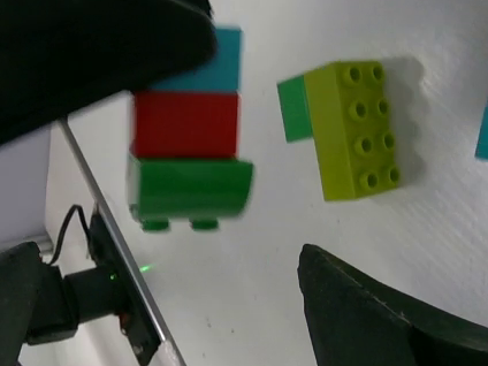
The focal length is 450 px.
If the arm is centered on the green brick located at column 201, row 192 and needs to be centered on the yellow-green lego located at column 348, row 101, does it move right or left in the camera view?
right
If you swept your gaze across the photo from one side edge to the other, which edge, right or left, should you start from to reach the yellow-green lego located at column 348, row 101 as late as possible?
left
